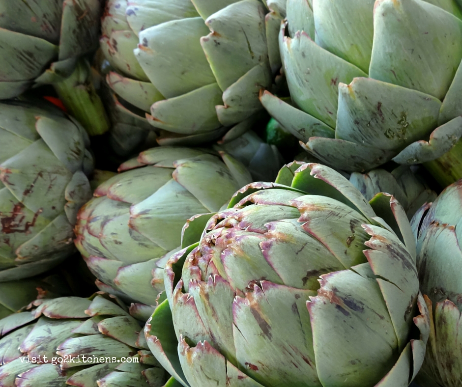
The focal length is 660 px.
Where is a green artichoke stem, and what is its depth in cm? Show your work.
Pixel: (83, 99)
Endpoints: (72, 73), (99, 133)
Apparent size = sqrt((99 - 72)**2 + (133 - 73)**2) = 66 px
Real size ~ 3.9 cm
Distance = focal length * real size / apparent size = 660 * 3.9 / 66 = 39.0 cm
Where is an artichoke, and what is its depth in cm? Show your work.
Pixel: (150, 216)
Endpoints: (93, 272), (214, 152)
Apparent size = sqrt((214 - 93)**2 + (272 - 152)**2) = 170 px
Real size ~ 8.8 cm
Distance = focal length * real size / apparent size = 660 * 8.8 / 170 = 34.2 cm
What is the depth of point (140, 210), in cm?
33.4
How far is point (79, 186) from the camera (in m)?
0.362
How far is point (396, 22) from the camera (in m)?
0.274
